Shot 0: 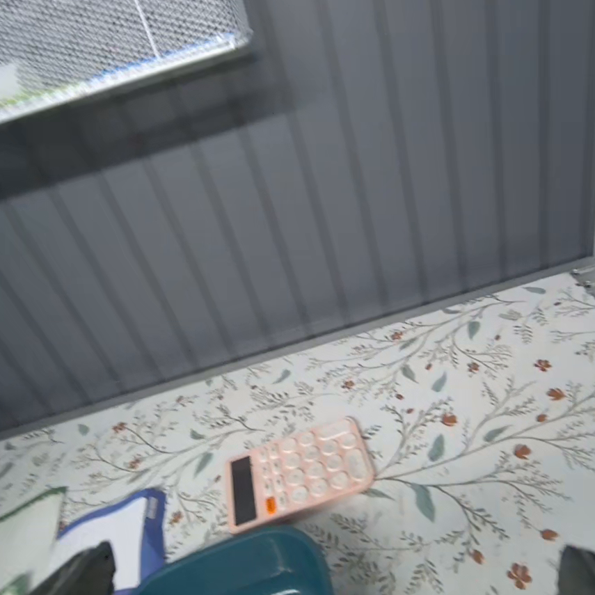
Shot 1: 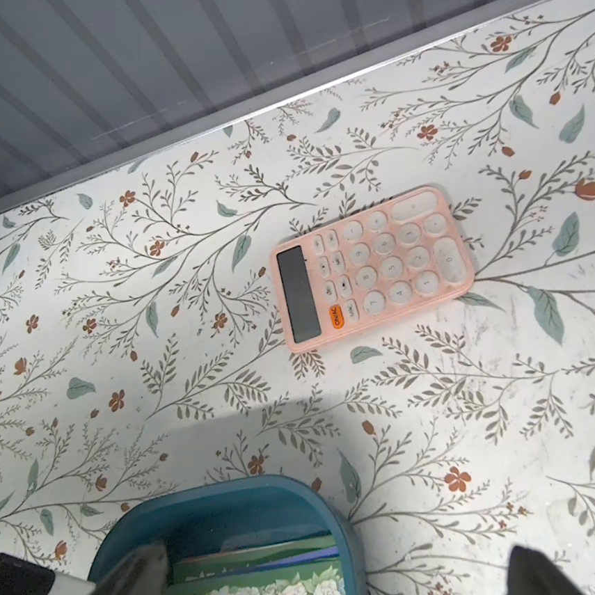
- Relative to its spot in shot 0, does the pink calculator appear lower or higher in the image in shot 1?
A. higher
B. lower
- A
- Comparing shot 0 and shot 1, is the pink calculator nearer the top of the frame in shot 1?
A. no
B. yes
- B
